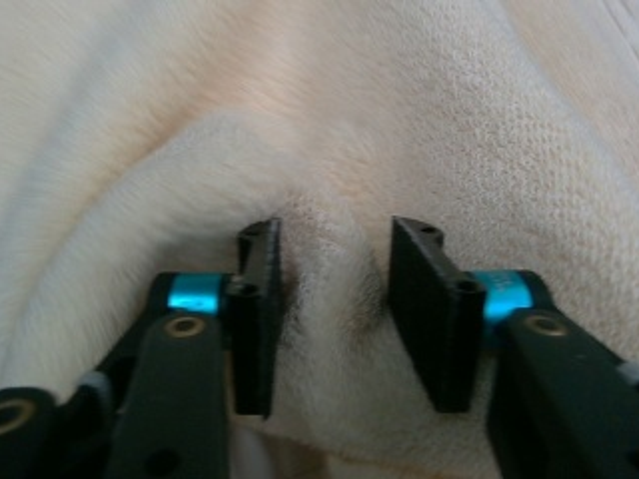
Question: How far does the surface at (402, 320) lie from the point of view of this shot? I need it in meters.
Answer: 0.098 m

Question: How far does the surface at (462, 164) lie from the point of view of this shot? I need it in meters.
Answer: 0.127 m

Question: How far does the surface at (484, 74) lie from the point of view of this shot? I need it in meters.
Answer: 0.133 m

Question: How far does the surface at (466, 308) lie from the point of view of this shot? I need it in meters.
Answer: 0.075 m

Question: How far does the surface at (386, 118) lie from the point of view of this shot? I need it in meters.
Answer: 0.145 m

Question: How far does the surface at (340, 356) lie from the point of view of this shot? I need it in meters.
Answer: 0.101 m

